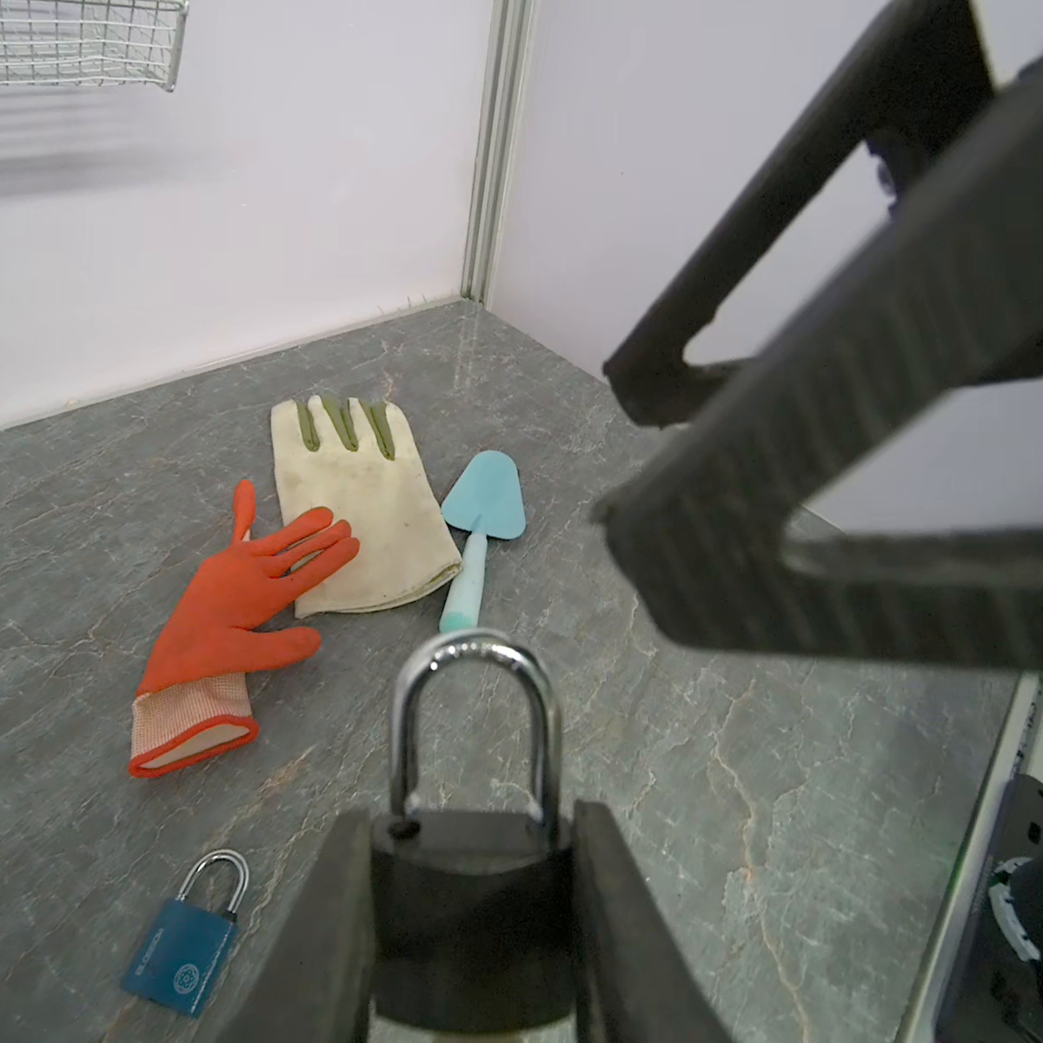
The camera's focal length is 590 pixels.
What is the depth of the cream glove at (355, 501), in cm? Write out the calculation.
Real size ~ 12.6 cm
Edges: (281, 512), (432, 490)
Size in the image = sqrt((432 - 281)**2 + (512 - 490)**2) = 153 px
Distance from the camera = focal length * real size / size in the image = 590 * 12.6 / 153 = 48.6 cm
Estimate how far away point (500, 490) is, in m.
0.515
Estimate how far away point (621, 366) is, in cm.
12.1
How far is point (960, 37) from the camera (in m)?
0.093
